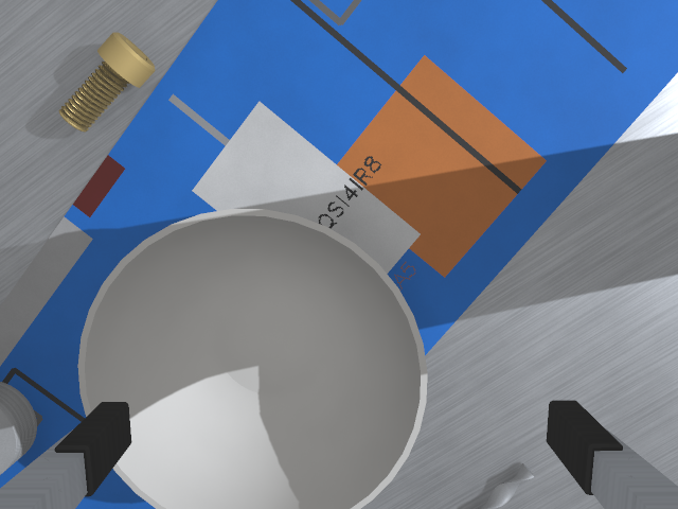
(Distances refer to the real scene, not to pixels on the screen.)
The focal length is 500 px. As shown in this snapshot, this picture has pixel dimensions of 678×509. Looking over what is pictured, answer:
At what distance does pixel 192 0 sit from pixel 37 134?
110 mm

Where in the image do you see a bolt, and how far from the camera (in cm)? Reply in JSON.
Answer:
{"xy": [107, 81], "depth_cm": 24.6}

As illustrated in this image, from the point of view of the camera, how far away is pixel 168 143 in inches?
10.55

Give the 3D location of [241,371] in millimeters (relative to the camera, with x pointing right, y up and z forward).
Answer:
(-56, -67, 284)

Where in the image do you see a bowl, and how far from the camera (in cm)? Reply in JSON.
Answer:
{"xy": [255, 365], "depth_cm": 28.3}

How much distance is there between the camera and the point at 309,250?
253 millimetres

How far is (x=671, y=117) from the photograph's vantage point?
26.0 cm

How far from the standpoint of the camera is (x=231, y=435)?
0.28 m

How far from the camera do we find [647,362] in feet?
0.93

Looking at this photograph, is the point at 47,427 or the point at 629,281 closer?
the point at 629,281

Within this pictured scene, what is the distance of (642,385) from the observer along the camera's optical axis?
28.4 centimetres

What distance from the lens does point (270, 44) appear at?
0.848 feet

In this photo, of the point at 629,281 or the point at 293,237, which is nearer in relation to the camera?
the point at 293,237

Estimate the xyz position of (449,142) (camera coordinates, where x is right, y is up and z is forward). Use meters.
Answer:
(0.059, 0.059, 0.264)

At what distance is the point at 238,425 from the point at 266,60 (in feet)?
0.65

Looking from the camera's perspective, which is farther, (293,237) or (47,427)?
(47,427)

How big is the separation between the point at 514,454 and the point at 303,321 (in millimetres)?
147

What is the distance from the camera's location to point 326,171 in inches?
10.56
